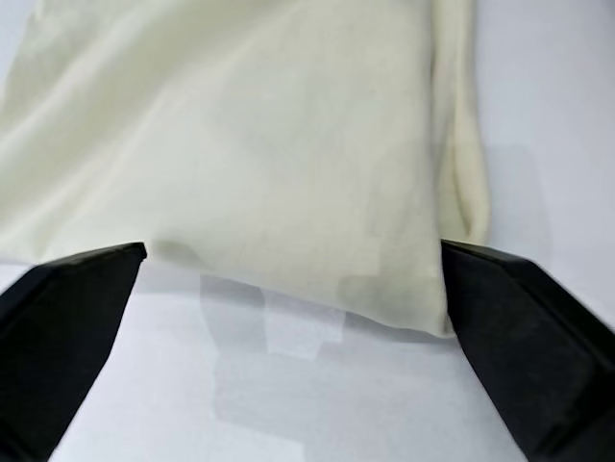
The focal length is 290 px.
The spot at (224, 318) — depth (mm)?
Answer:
125 millimeters.
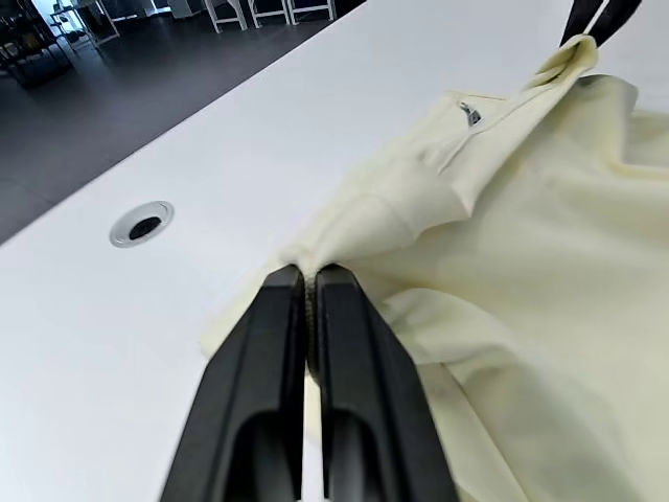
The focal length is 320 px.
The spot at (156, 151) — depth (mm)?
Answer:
381 millimeters.
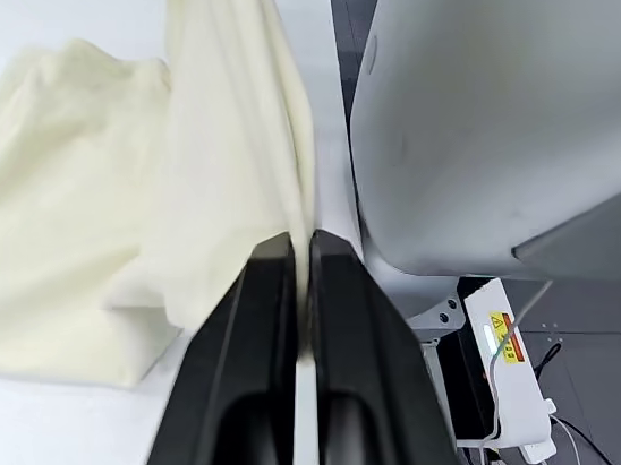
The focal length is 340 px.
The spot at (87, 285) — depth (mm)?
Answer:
190 millimeters.
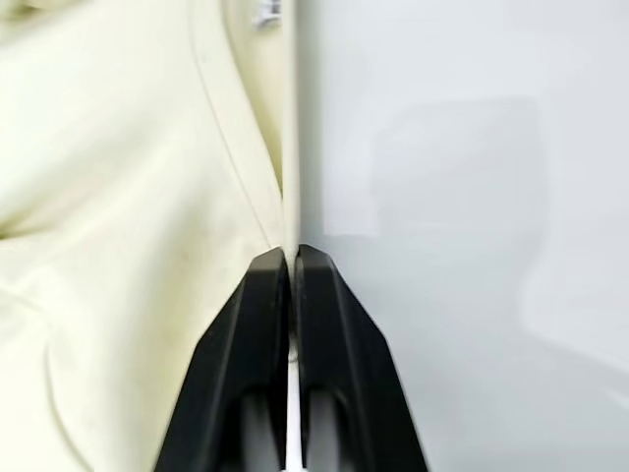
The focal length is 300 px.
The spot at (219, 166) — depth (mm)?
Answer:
100 millimeters.
